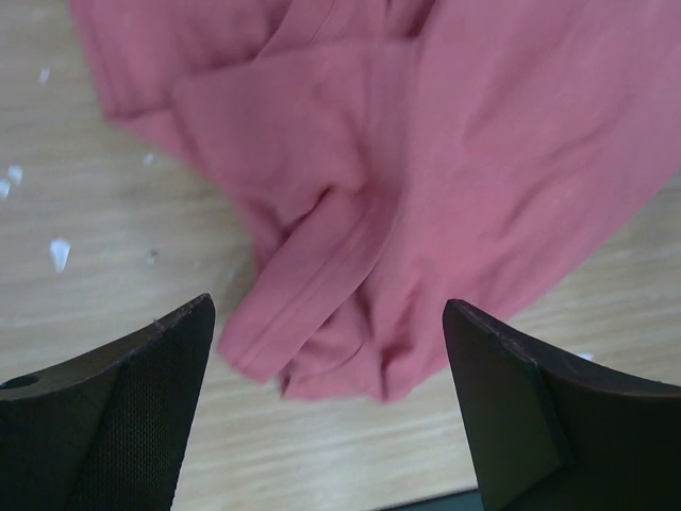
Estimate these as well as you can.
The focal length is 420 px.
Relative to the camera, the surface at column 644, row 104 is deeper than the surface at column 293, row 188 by 3.5 centimetres.
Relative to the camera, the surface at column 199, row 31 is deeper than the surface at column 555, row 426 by 12.3 centimetres.
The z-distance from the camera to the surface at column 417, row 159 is 20.5 centimetres.
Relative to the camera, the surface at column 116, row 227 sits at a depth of 22.6 centimetres.
